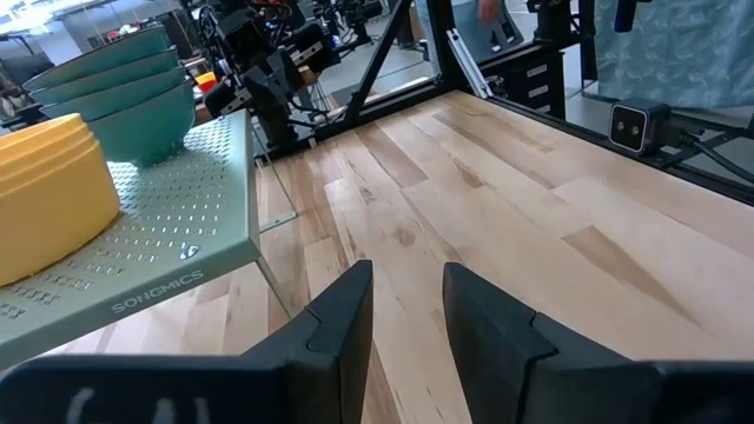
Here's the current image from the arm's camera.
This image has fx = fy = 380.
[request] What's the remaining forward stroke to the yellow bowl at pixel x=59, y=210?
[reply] 105 mm
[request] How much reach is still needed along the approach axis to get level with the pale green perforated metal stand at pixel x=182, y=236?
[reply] 85 mm
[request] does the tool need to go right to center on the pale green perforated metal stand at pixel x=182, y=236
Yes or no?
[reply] No
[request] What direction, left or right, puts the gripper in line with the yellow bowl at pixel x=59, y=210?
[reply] Left
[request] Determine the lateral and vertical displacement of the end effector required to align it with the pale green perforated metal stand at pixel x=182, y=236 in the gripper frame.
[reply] Left 113 mm, then down 22 mm
